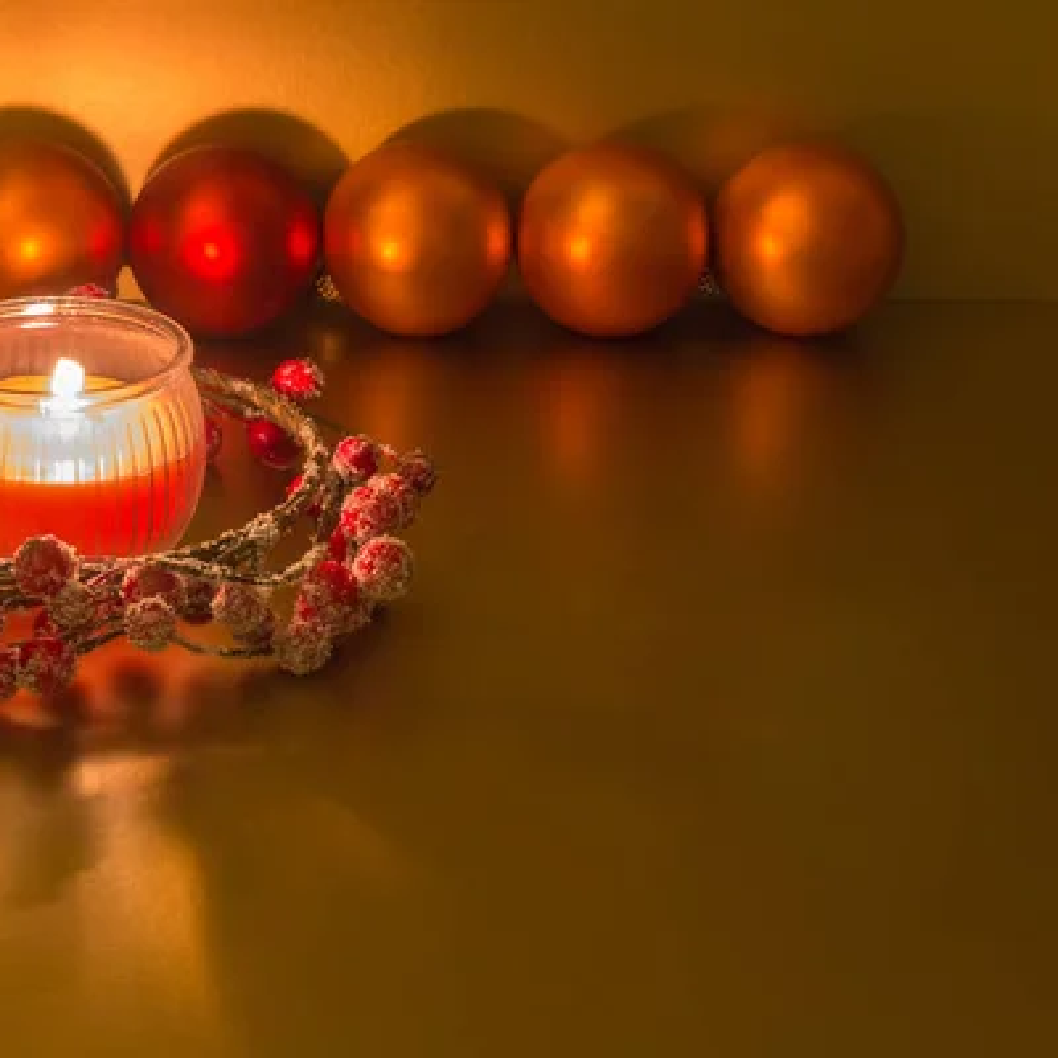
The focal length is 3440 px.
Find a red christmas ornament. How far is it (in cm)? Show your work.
Pixel: (223, 242)
Endpoints: (133, 210), (316, 271)
Apparent size = sqrt((316 - 133)^2 + (271 - 210)^2) = 193 px
Actual size ≈ 6.2 cm
Distance = focal length * actual size / apparent size = 3440 * 6.2 / 193 = 110.5 cm
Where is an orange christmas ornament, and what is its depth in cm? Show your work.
Pixel: (808, 239)
Endpoints: (749, 318), (863, 160)
Apparent size = sqrt((863 - 749)^2 + (318 - 160)^2) = 195 px
Actual size ≈ 6.3 cm
Distance = focal length * actual size / apparent size = 3440 * 6.3 / 195 = 111.1 cm
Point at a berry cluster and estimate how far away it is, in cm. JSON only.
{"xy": [70, 596], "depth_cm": 86.6}
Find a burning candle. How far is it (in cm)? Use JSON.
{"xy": [54, 427], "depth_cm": 91.6}
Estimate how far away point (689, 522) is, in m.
0.986
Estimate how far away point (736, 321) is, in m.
1.155
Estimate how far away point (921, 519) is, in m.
0.991
